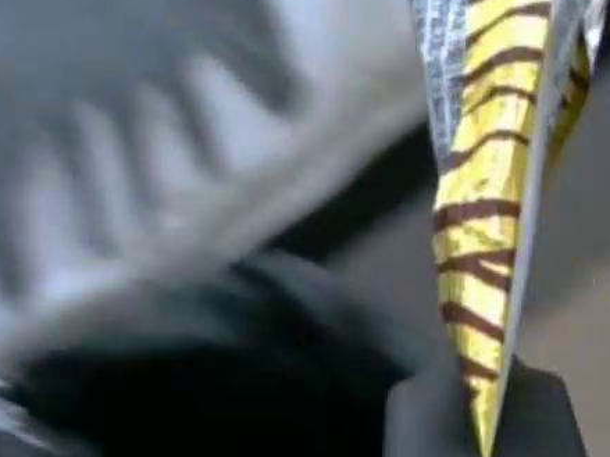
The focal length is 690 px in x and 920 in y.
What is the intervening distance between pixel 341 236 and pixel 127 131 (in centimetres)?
26.7

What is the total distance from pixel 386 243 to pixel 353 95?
0.163m

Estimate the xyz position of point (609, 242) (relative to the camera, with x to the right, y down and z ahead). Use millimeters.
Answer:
(433, 13, 922)

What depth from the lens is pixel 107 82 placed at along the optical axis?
0.615 meters

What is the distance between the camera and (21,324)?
2.023 feet

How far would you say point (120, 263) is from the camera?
2.120ft

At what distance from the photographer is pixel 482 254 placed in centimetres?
10.5

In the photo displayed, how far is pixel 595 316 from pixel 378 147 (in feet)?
1.055

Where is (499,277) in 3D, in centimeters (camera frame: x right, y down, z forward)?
(3.1, 0.6, 10.5)

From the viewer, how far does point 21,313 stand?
61.5 centimetres

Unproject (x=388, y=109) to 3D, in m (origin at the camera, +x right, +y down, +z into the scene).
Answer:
(0.095, -0.099, 0.761)

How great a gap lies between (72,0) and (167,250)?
18.1 centimetres

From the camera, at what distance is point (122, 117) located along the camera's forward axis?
0.622 metres

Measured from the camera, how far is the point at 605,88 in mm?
917

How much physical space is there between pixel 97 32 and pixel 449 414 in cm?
55.5

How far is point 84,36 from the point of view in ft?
1.988

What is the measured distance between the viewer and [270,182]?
0.691m
